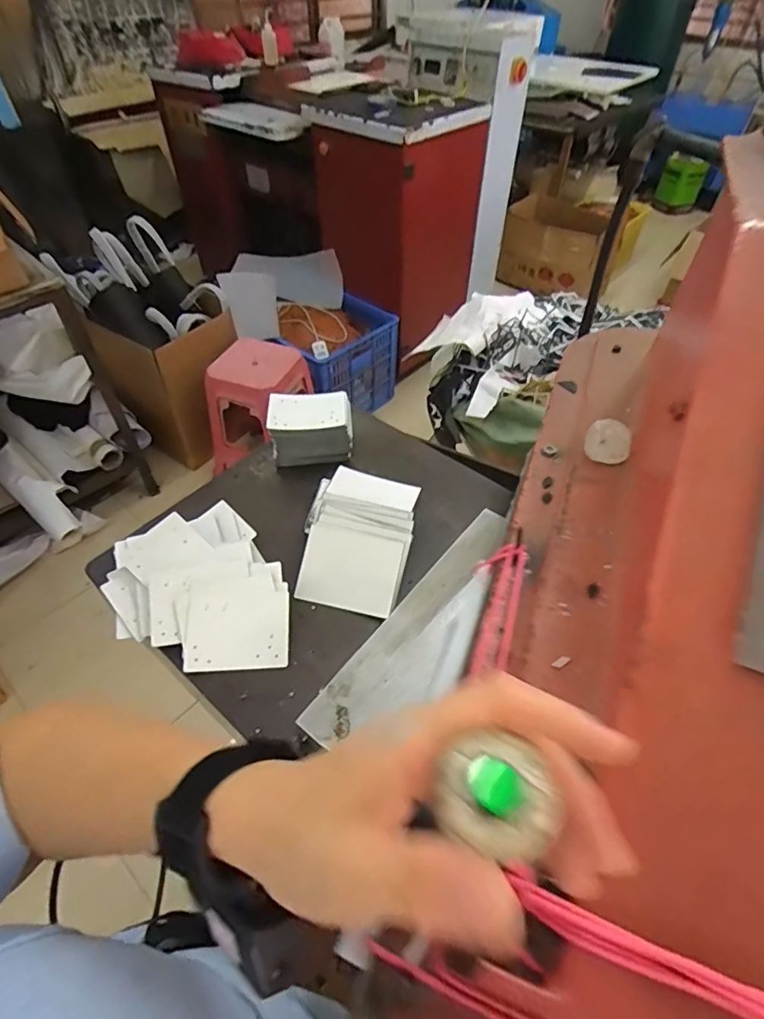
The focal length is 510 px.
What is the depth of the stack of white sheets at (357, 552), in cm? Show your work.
Edge pixels: (374, 476), (339, 609)
Actual size ≈ 15.8 cm
Size in the image = √((374 - 339)² + (609 - 476)²) = 138 px
Distance from the camera = focal length × actual size / size in the image = 510 × 15.8 / 138 = 58.4 cm
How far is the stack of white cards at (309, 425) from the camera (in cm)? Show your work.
Edge pixels: (266, 429), (353, 429)
Actual size ≈ 11.7 cm
Size in the image = 353 - 266 = 87 px
Distance from the camera = focal length × actual size / size in the image = 510 × 11.7 / 87 = 68.6 cm
